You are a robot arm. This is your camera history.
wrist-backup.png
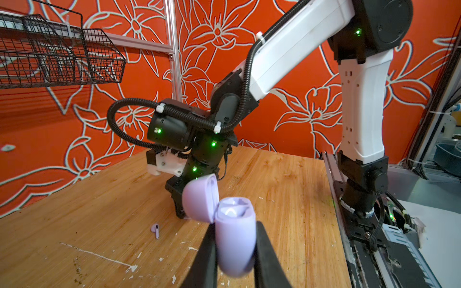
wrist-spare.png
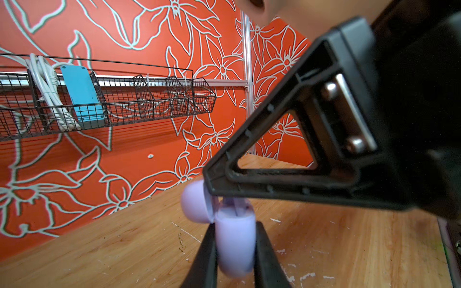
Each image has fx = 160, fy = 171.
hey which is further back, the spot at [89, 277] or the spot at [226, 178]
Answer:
spot at [89, 277]
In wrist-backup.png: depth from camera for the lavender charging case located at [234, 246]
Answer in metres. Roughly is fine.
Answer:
0.07
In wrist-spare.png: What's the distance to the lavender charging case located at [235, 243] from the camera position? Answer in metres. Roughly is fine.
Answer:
0.07
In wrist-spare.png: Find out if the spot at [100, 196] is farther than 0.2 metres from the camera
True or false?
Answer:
True.
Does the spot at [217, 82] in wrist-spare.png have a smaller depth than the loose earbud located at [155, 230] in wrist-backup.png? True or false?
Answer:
False.
